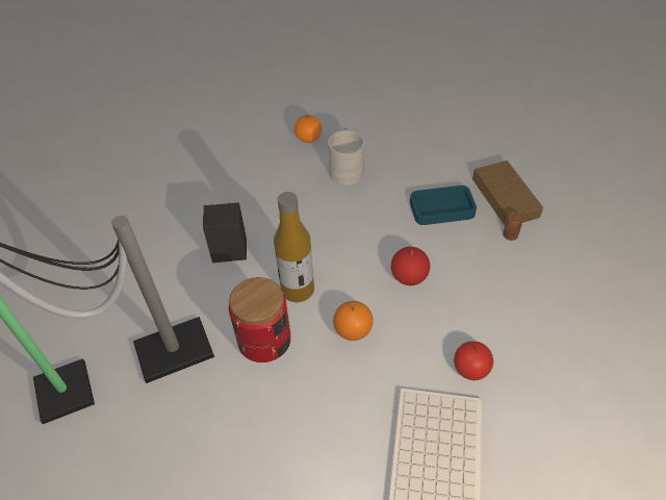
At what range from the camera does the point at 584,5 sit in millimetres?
1736

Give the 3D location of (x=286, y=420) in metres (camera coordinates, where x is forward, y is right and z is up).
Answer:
(0.978, -0.071, -0.263)

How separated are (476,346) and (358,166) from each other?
0.46 meters

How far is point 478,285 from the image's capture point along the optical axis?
1.13 metres

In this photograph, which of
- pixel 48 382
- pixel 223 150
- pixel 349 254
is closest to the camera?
pixel 48 382

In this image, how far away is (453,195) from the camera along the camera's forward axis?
127.4 centimetres

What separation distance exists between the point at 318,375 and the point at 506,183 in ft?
1.80

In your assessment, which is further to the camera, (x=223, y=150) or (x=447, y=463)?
(x=223, y=150)

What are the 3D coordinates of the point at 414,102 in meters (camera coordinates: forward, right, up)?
(1.474, 0.192, 0.346)

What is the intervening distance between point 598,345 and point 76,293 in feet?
3.00

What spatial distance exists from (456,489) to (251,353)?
1.231 feet

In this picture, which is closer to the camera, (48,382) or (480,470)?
(480,470)

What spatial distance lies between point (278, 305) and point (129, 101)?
0.79m

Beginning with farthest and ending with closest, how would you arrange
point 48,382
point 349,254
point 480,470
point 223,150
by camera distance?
point 223,150 > point 349,254 > point 48,382 > point 480,470

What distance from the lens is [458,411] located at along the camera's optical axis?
960mm

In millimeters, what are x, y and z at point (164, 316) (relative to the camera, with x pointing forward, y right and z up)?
(975, -256, -101)

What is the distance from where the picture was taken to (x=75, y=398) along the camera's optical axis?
99.6cm

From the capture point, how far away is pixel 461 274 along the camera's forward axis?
3.770 ft

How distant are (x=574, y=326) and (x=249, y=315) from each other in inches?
21.90

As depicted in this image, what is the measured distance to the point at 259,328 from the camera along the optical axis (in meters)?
0.96

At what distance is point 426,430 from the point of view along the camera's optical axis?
3.103ft

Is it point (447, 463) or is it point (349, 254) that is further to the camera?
point (349, 254)

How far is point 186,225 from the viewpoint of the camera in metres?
1.24
